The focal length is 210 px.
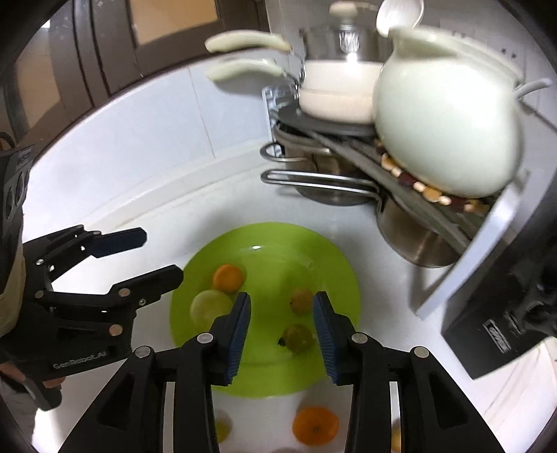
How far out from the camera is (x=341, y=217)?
1.061 feet

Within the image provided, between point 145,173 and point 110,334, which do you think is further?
point 145,173

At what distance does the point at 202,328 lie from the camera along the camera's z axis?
0.652 feet

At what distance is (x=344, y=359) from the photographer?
0.070 metres

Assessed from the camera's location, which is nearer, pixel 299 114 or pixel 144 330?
pixel 144 330

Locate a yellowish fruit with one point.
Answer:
(222, 427)

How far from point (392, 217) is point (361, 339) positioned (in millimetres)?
214

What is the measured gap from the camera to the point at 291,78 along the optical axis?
26.9 cm

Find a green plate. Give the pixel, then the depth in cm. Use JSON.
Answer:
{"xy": [334, 264], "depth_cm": 24.9}

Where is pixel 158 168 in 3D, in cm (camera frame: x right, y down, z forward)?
(-25.1, -14.4, 36.8)

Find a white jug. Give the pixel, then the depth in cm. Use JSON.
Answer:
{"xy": [445, 132], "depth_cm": 9.9}

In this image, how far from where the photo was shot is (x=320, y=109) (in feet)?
0.802

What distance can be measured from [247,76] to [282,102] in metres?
0.089

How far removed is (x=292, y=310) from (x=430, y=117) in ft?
0.713

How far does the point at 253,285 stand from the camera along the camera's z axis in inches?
10.15

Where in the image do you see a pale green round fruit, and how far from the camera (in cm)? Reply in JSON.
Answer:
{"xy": [208, 305], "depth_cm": 20.1}

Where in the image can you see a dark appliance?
(504,313)

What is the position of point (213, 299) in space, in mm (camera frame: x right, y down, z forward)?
(-69, 62, 204)

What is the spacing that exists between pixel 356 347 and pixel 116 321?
11.4cm

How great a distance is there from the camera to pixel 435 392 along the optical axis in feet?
0.147

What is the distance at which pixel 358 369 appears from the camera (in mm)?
64

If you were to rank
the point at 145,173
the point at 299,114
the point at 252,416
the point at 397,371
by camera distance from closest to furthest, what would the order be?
the point at 397,371
the point at 252,416
the point at 299,114
the point at 145,173
